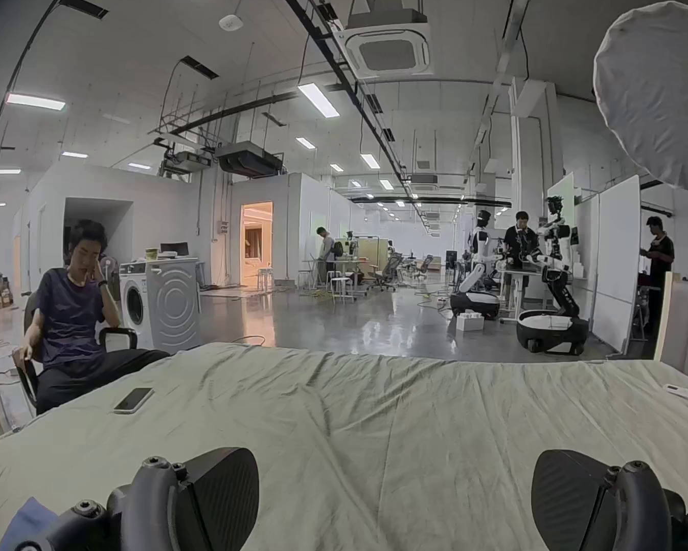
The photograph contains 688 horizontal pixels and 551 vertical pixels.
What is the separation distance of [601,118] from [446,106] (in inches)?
155.24

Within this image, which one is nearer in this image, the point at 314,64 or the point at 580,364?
the point at 580,364

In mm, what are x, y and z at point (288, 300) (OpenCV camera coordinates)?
(-1109, 464, 5697)

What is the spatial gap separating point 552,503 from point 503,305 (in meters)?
4.69

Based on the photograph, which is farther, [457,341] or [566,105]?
[566,105]

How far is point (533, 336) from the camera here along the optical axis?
2.24 meters

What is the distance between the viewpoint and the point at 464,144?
6.94m

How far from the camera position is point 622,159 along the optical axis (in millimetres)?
4625

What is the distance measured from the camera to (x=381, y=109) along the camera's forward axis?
6.71 metres

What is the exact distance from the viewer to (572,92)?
4423mm

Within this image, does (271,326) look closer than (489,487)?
No

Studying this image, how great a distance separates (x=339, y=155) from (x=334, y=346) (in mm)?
6368

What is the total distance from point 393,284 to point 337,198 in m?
2.98

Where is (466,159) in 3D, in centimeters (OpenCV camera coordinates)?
(321.8, -329.9, 716.8)

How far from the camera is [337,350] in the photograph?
2822 millimetres

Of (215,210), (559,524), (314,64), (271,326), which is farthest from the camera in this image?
(215,210)

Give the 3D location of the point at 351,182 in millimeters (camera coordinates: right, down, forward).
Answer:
(150, -2648, 8089)

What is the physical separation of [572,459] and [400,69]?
410.1cm

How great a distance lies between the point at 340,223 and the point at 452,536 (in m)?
7.89

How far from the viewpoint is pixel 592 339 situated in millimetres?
2403

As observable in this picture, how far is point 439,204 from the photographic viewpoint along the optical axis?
6982 millimetres

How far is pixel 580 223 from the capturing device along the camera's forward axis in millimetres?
3059

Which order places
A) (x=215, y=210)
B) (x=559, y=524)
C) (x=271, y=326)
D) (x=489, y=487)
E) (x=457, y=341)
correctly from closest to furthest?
1. (x=559, y=524)
2. (x=489, y=487)
3. (x=457, y=341)
4. (x=271, y=326)
5. (x=215, y=210)
